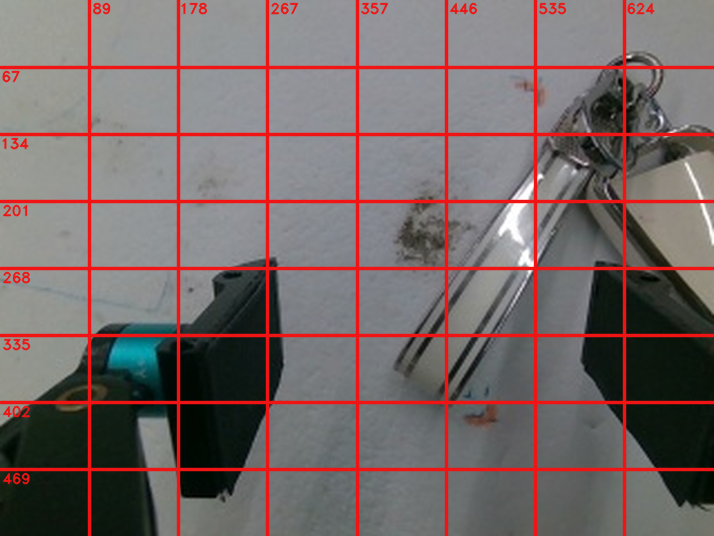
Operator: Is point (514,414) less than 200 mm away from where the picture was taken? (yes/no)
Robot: Yes.
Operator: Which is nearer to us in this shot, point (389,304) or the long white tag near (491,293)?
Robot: The long white tag near (491,293).
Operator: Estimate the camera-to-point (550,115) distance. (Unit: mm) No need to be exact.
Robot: 146 mm.
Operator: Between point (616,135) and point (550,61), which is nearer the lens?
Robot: Point (616,135).
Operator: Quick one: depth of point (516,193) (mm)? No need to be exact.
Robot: 129 mm.
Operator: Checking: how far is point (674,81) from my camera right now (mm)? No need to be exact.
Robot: 140 mm.
